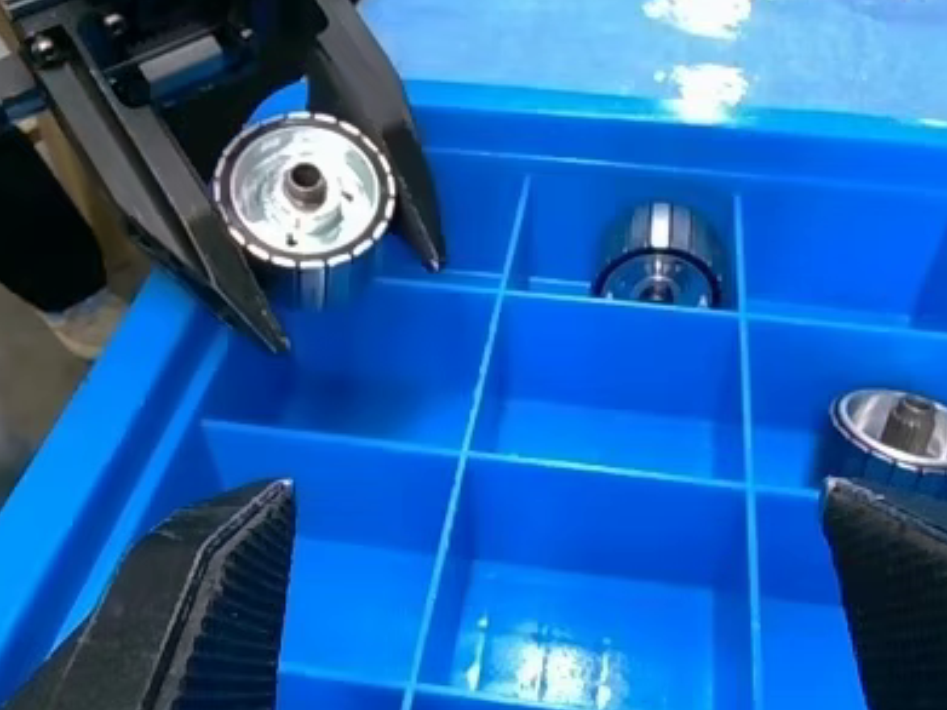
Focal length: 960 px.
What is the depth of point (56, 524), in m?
0.149
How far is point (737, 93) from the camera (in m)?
0.379
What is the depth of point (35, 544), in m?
0.146
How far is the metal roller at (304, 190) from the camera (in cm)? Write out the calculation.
Actual size ≈ 3.8 cm
Endpoints: (257, 124), (367, 277)
Apparent size = √((367 - 257)² + (277 - 124)²) = 188 px
Distance from the camera = focal length × actual size / apparent size = 960 × 3.8 / 188 = 19.4 cm
